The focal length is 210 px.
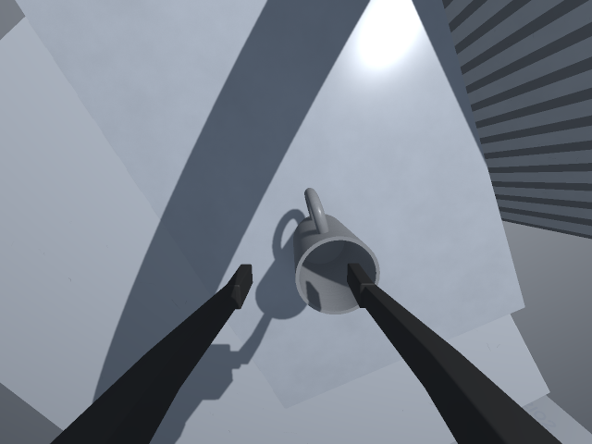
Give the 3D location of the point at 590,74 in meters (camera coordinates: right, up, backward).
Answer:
(0.485, 0.243, -0.338)

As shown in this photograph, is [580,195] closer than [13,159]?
No

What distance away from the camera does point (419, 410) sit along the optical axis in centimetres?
32.5

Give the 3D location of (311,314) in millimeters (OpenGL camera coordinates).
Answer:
(21, -126, -281)

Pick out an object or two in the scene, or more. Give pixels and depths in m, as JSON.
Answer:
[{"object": "mug", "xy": [328, 260], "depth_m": 0.260}]

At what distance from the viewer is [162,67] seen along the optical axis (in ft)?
0.698

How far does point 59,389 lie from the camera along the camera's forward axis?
0.967ft

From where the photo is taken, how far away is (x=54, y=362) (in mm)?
285

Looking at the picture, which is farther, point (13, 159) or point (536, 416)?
point (536, 416)

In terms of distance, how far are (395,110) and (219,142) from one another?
20.0cm

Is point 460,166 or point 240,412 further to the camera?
point 240,412

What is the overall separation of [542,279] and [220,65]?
1.945m

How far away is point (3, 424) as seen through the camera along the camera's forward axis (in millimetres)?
1342

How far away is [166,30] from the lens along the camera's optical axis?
0.206 metres

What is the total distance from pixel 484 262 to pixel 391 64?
0.272 meters

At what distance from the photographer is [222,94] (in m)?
0.220

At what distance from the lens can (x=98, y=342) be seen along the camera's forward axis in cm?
28.0

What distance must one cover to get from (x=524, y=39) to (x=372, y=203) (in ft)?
1.566
